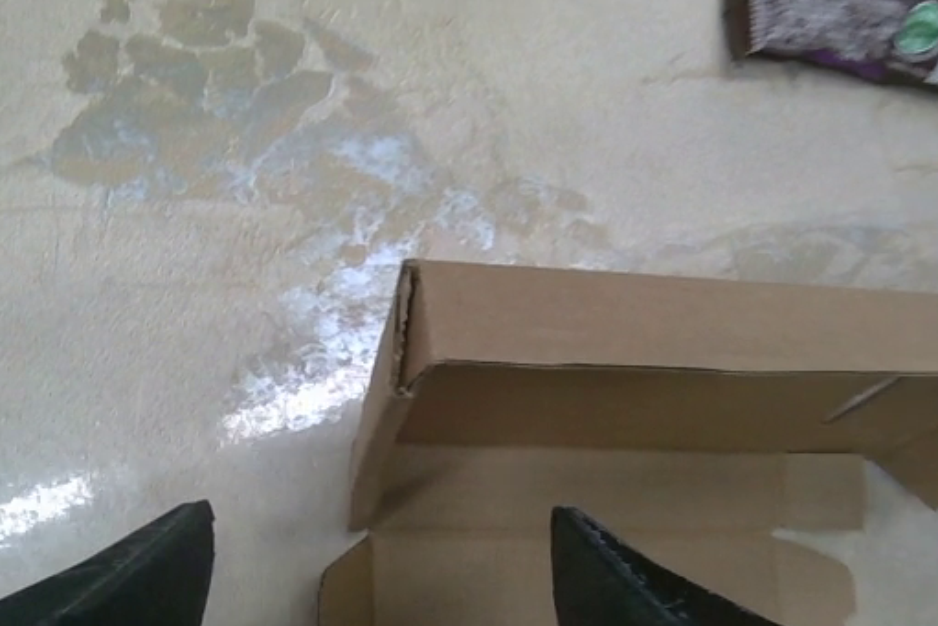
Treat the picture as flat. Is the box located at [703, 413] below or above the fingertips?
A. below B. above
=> B.
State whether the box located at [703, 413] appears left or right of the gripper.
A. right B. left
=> A.
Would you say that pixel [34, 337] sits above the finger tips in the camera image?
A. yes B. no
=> A.
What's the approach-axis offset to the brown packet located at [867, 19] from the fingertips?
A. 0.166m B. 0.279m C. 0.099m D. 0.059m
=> A.
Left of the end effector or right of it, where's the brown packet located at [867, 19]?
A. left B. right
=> B.
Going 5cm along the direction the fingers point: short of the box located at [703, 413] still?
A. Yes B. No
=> B.
